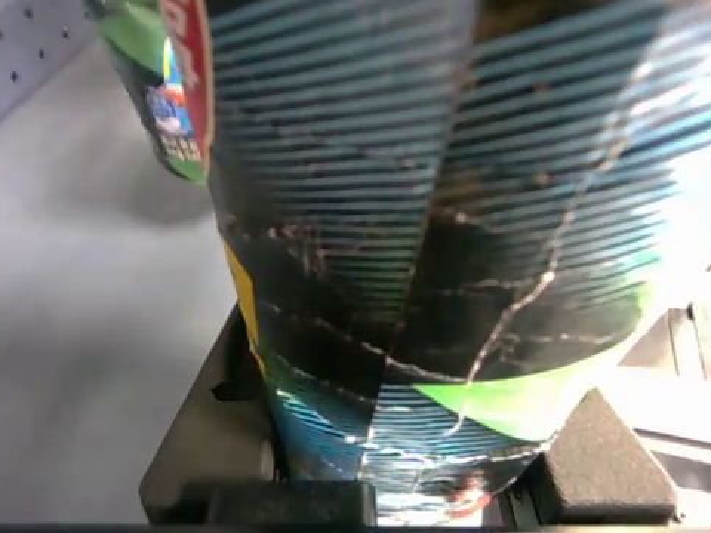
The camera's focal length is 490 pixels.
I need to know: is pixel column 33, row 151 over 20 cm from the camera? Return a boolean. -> true
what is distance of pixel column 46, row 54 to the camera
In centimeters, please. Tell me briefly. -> The estimated depth of pixel column 46, row 54 from the camera is 30.3 cm.
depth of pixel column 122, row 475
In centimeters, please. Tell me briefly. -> The distance between the lens and pixel column 122, row 475 is 17.9 cm.
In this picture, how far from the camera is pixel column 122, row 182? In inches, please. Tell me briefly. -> Measured from the camera, pixel column 122, row 182 is 10.4 in away.
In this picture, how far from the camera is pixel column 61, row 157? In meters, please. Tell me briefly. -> From where the picture was taken, pixel column 61, row 157 is about 0.270 m away.
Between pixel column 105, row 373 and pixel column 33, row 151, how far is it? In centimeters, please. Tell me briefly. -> As the crow flies, pixel column 33, row 151 to pixel column 105, row 373 is 15.3 cm.
